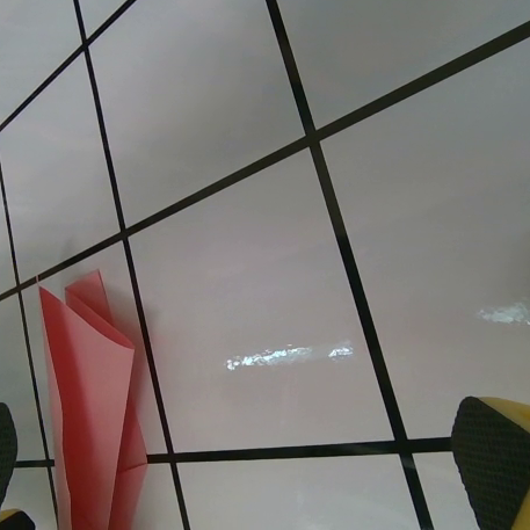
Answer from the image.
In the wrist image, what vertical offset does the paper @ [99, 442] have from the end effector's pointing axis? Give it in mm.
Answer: Down by 107 mm
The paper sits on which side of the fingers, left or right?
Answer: Left
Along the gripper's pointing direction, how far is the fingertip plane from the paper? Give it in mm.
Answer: 90 mm
